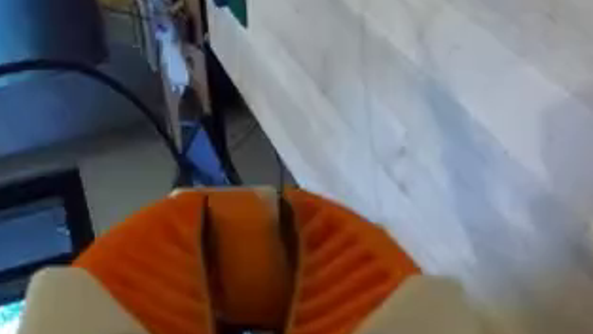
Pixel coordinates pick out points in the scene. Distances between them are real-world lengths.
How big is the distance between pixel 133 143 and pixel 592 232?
12.283 feet

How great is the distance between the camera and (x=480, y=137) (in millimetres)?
348

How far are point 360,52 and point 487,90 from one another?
13.7 centimetres

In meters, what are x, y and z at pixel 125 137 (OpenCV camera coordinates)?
(-0.962, -0.166, 3.835)

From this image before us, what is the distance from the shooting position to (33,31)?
1.62m

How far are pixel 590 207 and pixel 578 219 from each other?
1.0cm

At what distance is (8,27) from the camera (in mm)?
1583

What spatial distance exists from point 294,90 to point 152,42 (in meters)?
1.46

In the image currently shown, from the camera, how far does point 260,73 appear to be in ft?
2.26

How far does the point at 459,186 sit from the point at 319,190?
0.23 m

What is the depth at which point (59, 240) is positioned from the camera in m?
3.51

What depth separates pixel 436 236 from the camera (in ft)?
1.37

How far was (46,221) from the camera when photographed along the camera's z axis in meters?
3.57

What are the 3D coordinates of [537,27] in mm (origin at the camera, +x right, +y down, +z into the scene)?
(97, -56, 290)

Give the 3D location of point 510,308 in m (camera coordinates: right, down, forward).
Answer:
(0.107, 0.071, 0.358)

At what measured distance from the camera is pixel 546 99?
29.4 centimetres

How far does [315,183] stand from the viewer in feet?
1.99
